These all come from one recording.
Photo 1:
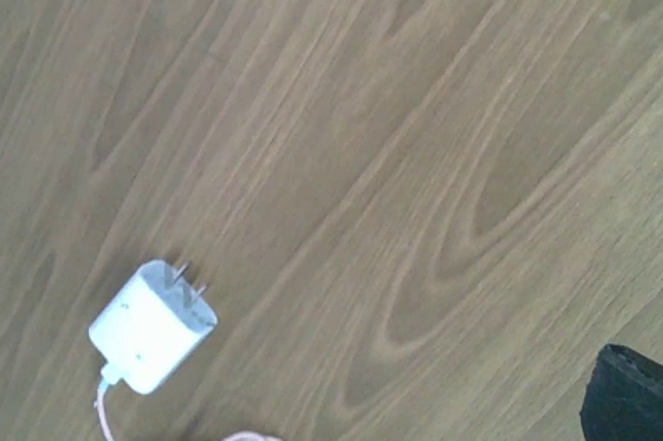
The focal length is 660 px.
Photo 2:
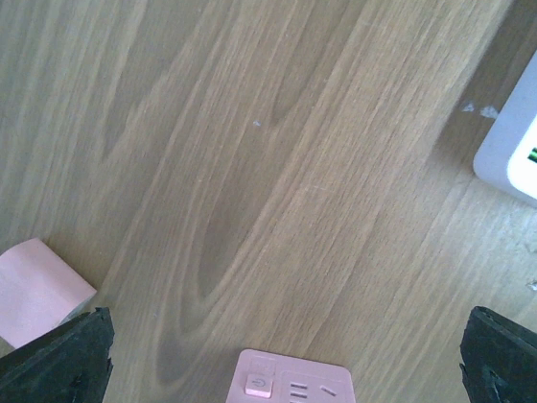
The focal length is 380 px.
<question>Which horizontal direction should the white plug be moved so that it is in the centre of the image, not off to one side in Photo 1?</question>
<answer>Right</answer>
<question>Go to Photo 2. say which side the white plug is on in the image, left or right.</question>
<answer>Right</answer>
